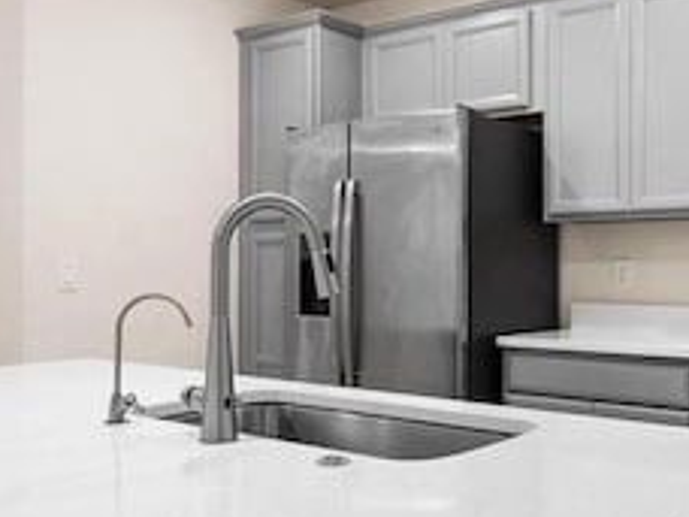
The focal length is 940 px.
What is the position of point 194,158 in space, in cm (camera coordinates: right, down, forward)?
(-66, -44, 431)

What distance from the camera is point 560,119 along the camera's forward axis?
3.63 m

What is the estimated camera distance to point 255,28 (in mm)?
4399

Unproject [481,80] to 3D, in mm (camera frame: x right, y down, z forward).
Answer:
(578, -732, 3864)

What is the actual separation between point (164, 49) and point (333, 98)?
758 mm

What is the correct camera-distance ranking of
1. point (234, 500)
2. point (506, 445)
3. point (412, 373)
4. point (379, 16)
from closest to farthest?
point (234, 500), point (506, 445), point (412, 373), point (379, 16)

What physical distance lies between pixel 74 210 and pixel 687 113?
93.7 inches

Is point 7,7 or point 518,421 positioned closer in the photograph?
point 518,421

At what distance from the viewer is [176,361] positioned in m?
4.23

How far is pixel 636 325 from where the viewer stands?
144 inches

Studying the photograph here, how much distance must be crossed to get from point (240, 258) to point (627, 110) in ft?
5.97

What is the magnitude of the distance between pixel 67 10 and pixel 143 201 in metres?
0.81

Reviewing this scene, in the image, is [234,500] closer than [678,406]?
Yes

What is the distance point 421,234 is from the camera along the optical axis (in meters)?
3.49

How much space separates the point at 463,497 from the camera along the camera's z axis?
1104mm

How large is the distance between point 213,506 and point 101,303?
116 inches

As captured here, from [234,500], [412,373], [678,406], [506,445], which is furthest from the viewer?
[412,373]

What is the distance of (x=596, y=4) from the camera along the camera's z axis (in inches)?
139

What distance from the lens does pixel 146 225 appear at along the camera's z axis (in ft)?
13.5

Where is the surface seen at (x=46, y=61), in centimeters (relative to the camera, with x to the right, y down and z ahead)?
(-113, -75, 376)

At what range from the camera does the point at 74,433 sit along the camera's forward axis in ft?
5.11

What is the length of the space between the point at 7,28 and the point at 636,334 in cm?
272

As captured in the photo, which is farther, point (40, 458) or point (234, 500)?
point (40, 458)
